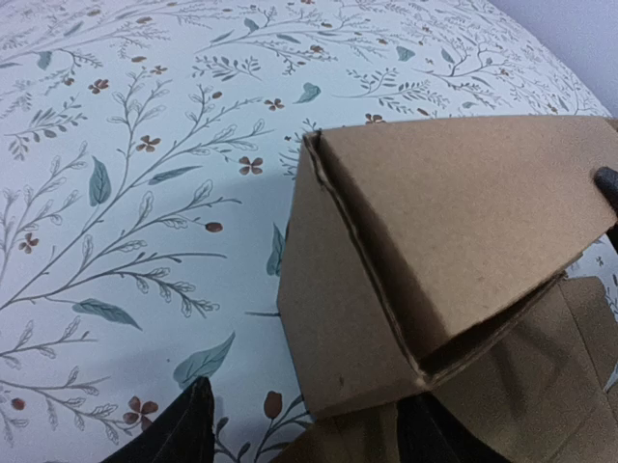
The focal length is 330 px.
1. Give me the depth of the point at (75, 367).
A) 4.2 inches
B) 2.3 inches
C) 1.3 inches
A
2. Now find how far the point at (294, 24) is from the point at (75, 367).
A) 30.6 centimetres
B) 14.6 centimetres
A
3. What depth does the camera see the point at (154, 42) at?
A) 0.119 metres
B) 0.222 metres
B
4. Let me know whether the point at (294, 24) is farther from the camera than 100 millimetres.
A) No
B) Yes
B
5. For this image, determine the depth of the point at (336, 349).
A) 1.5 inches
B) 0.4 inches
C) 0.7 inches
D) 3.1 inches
D
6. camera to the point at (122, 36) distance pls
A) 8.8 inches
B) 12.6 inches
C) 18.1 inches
A
